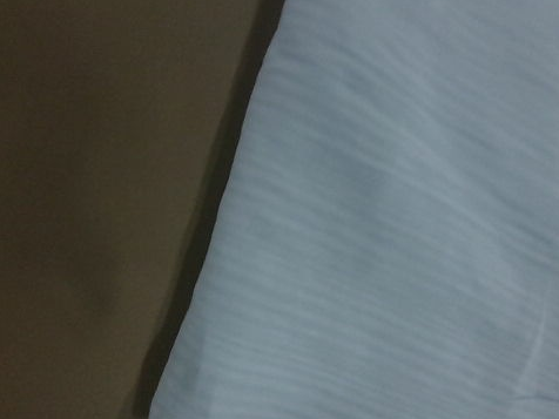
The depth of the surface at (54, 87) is 18.8 centimeters.
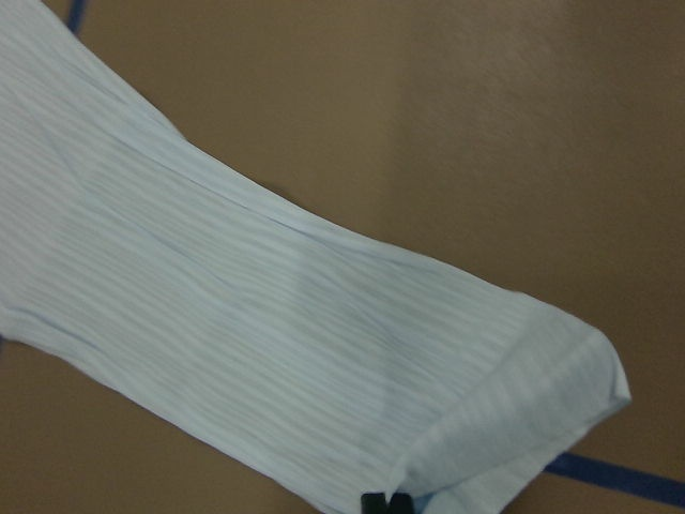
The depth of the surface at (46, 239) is 25.7 centimeters.
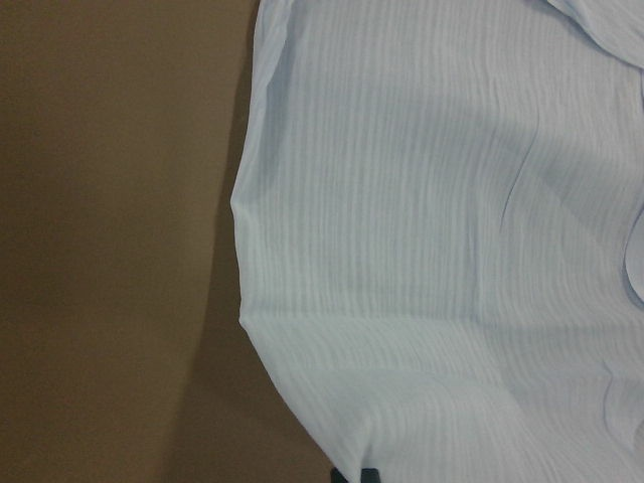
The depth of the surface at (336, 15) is 25.8 centimeters.
